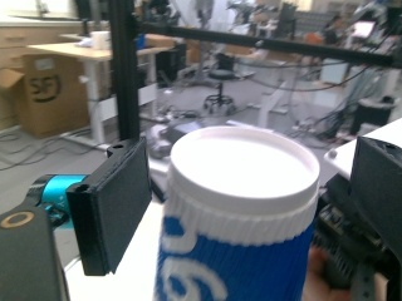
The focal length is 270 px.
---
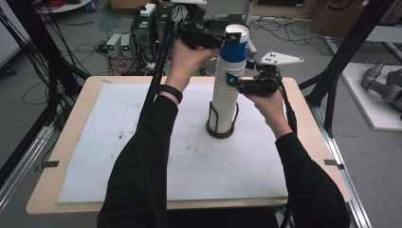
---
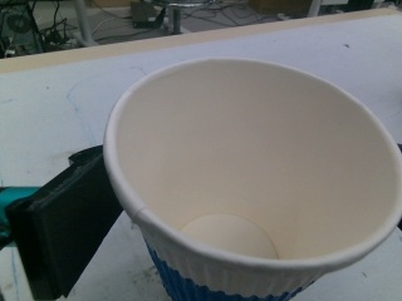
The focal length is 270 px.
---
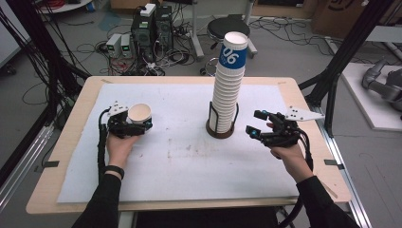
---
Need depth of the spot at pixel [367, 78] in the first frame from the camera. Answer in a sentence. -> The spot at pixel [367, 78] in the first frame is at a depth of 256cm.
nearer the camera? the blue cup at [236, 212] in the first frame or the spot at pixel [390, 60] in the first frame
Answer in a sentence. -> In the depth comparison of the blue cup at [236, 212] in the first frame and the spot at pixel [390, 60] in the first frame, the closer one is the blue cup at [236, 212] in the first frame.
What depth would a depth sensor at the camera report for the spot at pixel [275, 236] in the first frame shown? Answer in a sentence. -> The spot at pixel [275, 236] in the first frame shown has a depth from the camera of 9cm.
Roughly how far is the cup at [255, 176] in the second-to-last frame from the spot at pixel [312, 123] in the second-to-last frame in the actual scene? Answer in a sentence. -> In the real scene, the cup at [255, 176] in the second-to-last frame and the spot at pixel [312, 123] in the second-to-last frame are separated by 4cm, point to point.
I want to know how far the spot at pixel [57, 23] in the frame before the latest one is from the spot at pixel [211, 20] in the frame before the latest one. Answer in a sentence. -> A straight line from the spot at pixel [57, 23] in the frame before the latest one to the spot at pixel [211, 20] in the frame before the latest one would be 108cm long.
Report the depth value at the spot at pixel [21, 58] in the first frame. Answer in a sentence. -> Along the camera's viewing axis, the spot at pixel [21, 58] in the first frame is 204cm out.
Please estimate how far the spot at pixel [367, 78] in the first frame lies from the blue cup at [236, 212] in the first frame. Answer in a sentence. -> As the crow flies, the spot at pixel [367, 78] in the first frame to the blue cup at [236, 212] in the first frame is 306cm.
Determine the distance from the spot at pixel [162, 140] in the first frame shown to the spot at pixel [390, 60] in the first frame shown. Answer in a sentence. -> Measured point to point, the spot at pixel [162, 140] in the first frame shown and the spot at pixel [390, 60] in the first frame shown are 169cm apart.
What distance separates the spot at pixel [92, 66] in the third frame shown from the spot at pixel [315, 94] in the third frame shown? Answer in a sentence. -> Measured point to point, the spot at pixel [92, 66] in the third frame shown and the spot at pixel [315, 94] in the third frame shown are 25cm apart.
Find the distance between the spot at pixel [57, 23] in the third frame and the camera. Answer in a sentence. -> As far as I can tell, the spot at pixel [57, 23] in the third frame is 175cm from the camera.
